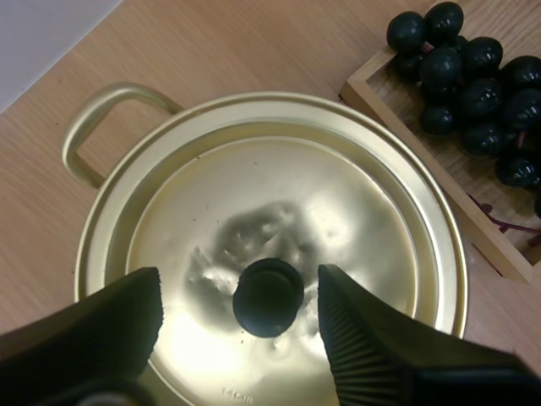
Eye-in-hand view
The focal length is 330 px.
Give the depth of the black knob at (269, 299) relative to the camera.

~117 millimetres

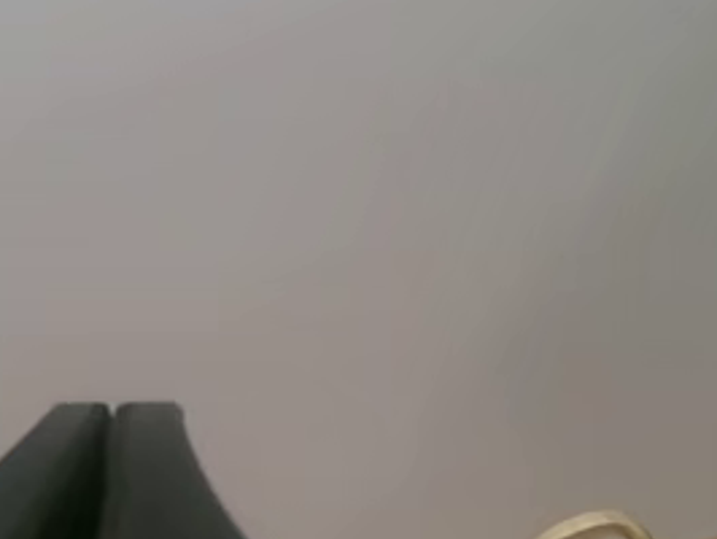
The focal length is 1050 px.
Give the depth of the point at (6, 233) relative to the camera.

~476 millimetres

